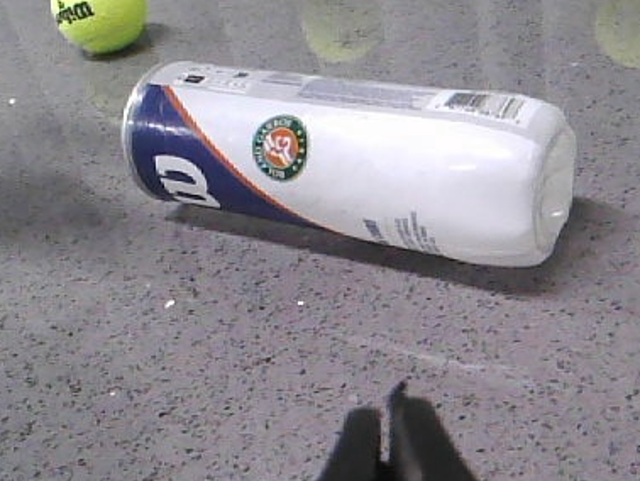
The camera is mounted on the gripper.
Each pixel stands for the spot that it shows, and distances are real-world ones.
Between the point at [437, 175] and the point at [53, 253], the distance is 8 in.
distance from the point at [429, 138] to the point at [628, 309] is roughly 4 in
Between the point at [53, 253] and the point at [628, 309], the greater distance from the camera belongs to the point at [53, 253].
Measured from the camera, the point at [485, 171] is 13 in away.
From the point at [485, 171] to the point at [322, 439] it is 5 in.
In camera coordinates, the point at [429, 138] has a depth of 13 in.
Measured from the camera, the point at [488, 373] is 12 in away.
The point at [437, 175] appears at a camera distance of 13 in.
